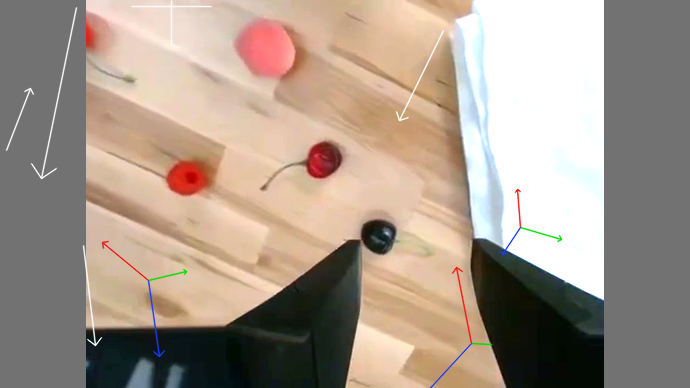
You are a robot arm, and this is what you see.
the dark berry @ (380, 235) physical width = 0.023 m.
